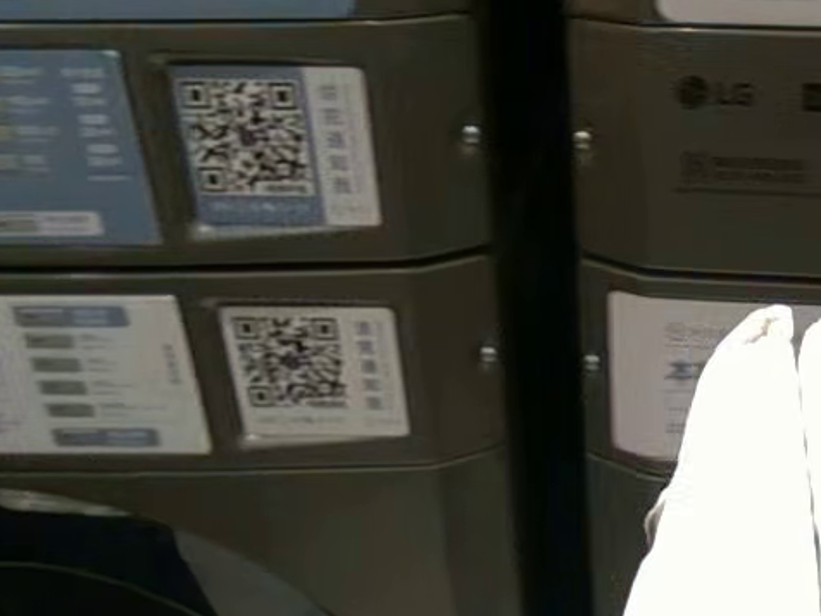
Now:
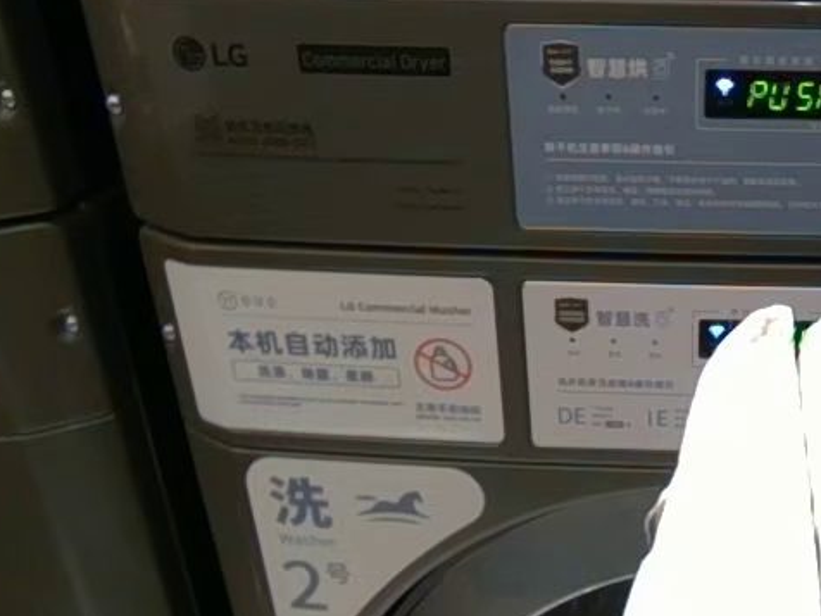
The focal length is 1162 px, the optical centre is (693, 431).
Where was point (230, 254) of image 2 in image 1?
[686, 286]
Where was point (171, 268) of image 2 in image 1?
[617, 300]
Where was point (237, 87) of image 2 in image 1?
[734, 125]
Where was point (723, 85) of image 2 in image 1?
out of view
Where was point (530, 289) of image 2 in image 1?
out of view
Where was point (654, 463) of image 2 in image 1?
out of view
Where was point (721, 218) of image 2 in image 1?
out of view
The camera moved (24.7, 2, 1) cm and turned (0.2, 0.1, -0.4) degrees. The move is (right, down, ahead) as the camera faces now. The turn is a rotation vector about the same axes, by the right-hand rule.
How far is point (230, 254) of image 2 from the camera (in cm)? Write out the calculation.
In image 1: (686, 286)
Lens distortion: small
Corrected for the turn = (686, 286) rotated by (-0.2, -0.1, 0.4) degrees = (685, 290)
Shift in x = 685 − 230 = 455 px
Pixels from centre = 685 − 693 = -8 px
Depth = (focal length × move right − pixels from centre × move ahead) / shift = (1162 × 24.7 − (-8) × 1) / 455 = (28701.4 − (-8)) / 455 = 28709.4 / 455 = 63.1 cm
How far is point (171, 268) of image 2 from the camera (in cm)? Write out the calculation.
In image 1: (617, 300)
Lens distortion: small
Corrected for the turn = (617, 300) rotated by (-0.2, -0.1, 0.4) degrees = (616, 304)
Shift in x = 616 − 171 = 445 px
Pixels from centre = 616 − 693 = -77 px
Depth = (focal length × move right − pixels from centre × move ahead) / shift = (1162 × 24.7 − (-77) × 1) / 445 = (28701.4 − (-77)) / 445 = 28778.4 / 445 = 64.7 cm
